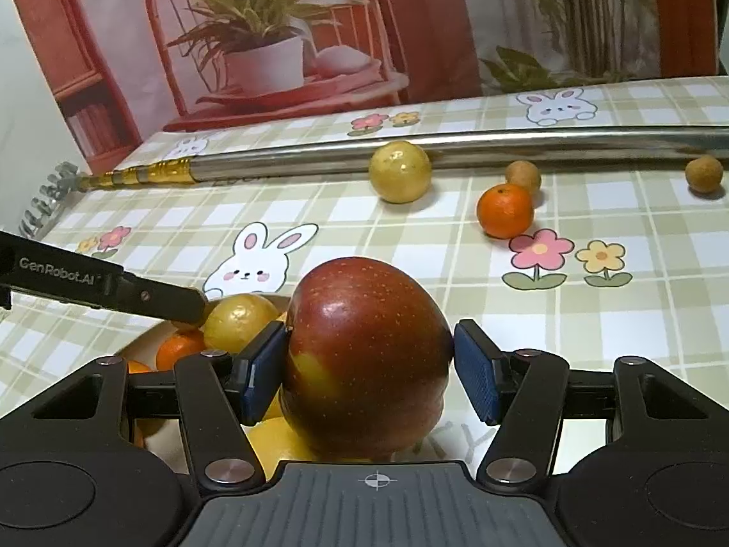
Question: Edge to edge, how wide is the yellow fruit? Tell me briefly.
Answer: 49 millimeters wide.

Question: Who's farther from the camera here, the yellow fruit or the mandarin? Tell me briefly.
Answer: the yellow fruit

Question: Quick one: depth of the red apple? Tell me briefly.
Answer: It's roughly 115 millimeters from the lens.

